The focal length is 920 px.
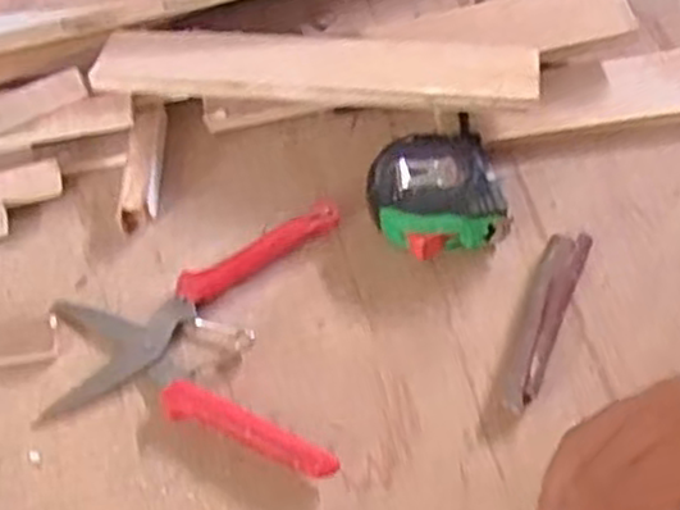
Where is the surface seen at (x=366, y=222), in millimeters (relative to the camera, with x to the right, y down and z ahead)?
(16, -19, 543)

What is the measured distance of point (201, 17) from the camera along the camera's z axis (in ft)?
1.939

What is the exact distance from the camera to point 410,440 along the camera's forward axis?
47.7cm

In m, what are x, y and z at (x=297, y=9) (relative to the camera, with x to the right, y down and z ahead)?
(-0.028, -0.160, 0.597)

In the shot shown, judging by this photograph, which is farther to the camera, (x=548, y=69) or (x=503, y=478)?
(x=548, y=69)

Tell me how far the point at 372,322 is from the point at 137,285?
136 millimetres

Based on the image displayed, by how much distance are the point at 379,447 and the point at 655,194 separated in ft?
0.729

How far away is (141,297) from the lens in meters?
0.519

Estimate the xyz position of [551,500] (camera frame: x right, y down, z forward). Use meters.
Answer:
(0.093, 0.108, 0.408)

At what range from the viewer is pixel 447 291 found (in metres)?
0.514

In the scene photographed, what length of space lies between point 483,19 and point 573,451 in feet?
0.916

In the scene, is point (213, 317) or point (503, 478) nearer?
point (503, 478)

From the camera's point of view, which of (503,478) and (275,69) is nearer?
(503,478)

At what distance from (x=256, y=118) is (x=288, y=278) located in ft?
0.351

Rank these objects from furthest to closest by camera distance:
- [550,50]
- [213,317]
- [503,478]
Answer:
[550,50] > [213,317] > [503,478]

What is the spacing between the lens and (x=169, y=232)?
53.7 centimetres

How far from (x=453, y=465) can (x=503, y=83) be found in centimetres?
21.2

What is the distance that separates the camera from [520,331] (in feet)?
1.636

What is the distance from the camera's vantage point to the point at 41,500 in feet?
1.521

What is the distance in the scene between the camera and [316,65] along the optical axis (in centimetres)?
53.4

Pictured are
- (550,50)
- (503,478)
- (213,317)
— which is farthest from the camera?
(550,50)

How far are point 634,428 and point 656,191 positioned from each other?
203 millimetres

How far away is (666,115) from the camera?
56.0 centimetres
